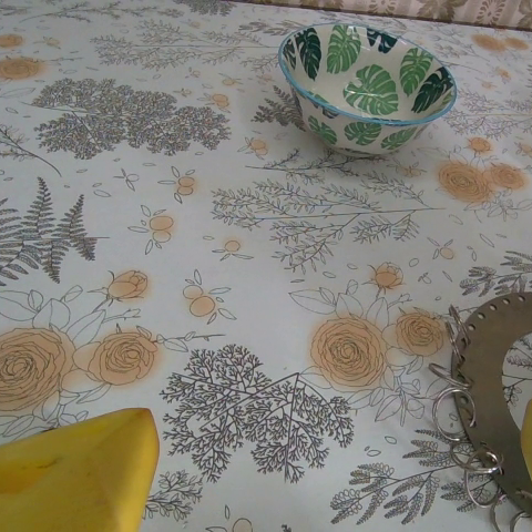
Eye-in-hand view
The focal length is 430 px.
1. Is the flat grey disc seen at (480, 344) to the gripper's left or to its right?
right
2. remaining gripper advance to the flat grey disc seen at (480, 344)?
12.3 centimetres
